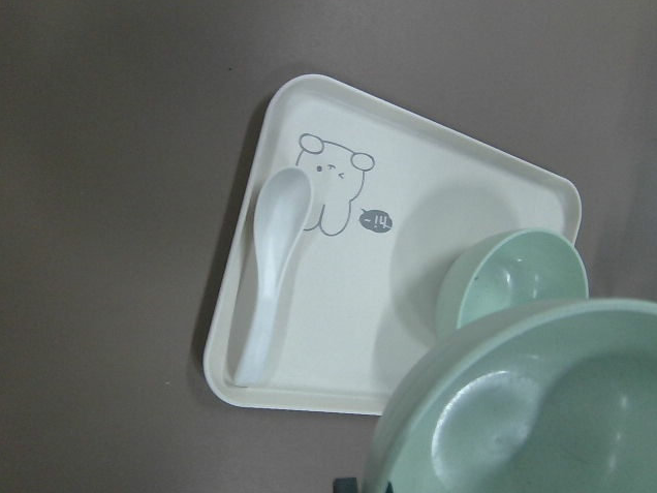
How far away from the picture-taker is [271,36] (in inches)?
11.87

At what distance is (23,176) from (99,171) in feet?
0.121

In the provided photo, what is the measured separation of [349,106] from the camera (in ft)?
1.078

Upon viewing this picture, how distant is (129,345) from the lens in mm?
287

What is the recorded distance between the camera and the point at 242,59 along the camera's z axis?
0.295 metres

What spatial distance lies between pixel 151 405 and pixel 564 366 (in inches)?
9.24

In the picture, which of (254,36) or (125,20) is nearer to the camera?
(125,20)

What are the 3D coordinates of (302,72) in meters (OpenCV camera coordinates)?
(-0.017, -0.113, 0.313)

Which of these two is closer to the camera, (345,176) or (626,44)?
(345,176)

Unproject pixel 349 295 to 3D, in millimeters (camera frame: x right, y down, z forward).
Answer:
(15, 35, 349)

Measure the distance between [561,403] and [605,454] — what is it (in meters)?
0.025

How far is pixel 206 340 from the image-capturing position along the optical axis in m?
0.306

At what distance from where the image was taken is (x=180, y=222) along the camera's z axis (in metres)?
0.291

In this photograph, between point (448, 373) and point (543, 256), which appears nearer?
point (448, 373)

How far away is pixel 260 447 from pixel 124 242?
16.8 cm

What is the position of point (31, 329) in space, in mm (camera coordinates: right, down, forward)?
(-163, 45, 263)

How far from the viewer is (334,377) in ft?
1.152

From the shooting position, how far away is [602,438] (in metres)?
0.193

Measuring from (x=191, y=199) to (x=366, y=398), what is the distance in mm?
196

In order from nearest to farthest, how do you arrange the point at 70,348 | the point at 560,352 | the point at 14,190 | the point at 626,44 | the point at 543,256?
the point at 560,352 < the point at 14,190 < the point at 70,348 < the point at 543,256 < the point at 626,44

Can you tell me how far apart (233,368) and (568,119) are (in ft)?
1.167

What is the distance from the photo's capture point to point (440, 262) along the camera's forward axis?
0.384m

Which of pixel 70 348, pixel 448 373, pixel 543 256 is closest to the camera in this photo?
pixel 448 373
